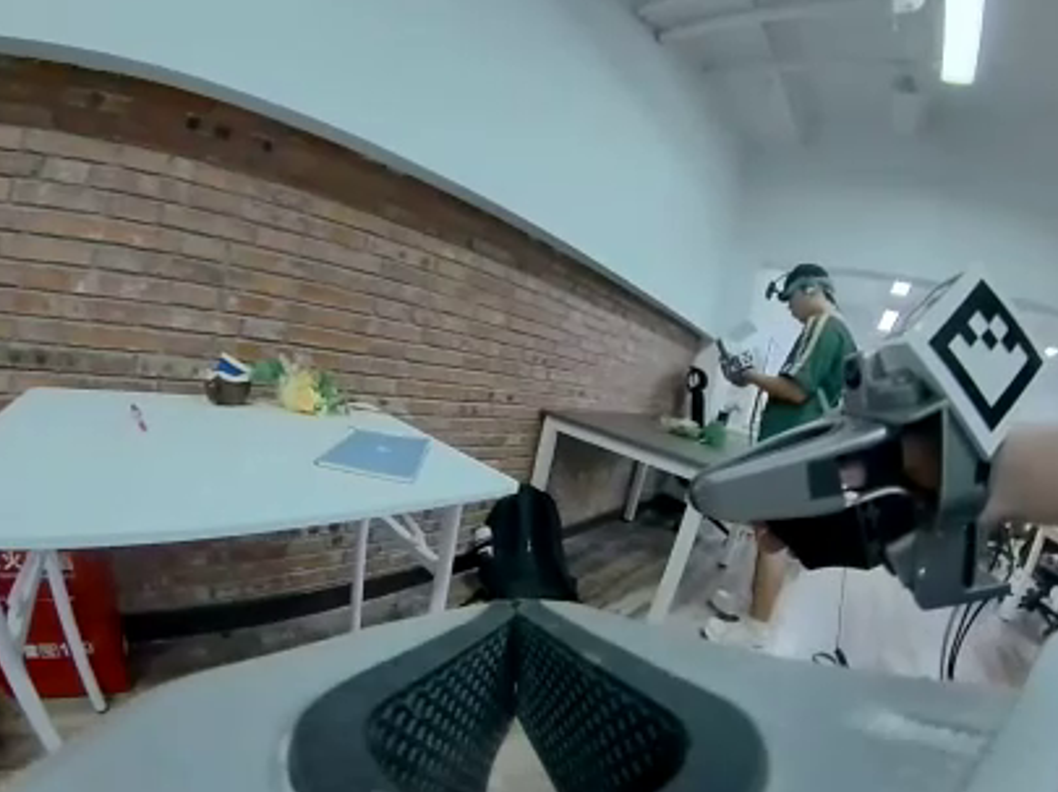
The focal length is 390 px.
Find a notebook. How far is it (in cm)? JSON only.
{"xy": [367, 456], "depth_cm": 62.2}
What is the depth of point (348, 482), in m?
0.522
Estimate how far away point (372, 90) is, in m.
0.824
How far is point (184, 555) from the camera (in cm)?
86.6
